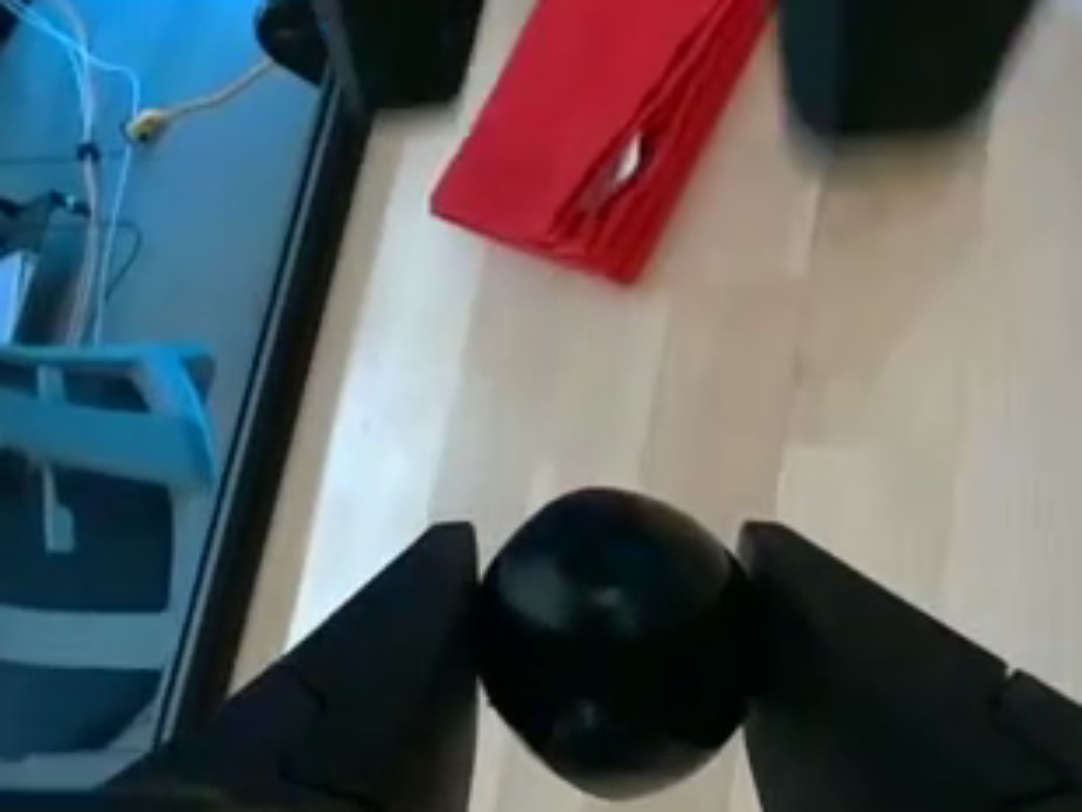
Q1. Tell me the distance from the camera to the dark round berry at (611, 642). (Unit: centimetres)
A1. Approx. 8.8 cm

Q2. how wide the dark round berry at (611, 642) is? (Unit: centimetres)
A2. Approx. 2.4 cm

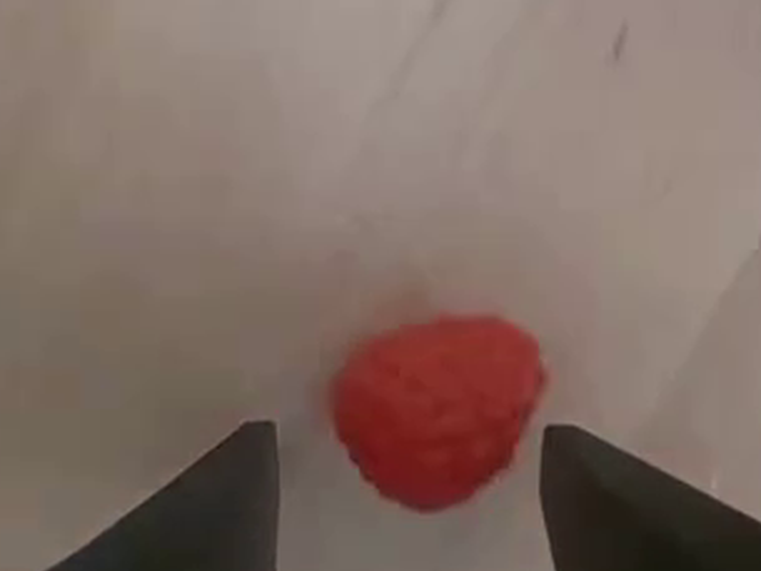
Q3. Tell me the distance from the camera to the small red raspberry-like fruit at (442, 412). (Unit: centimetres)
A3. Approx. 10.0 cm

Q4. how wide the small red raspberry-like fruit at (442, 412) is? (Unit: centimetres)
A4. Approx. 2.8 cm

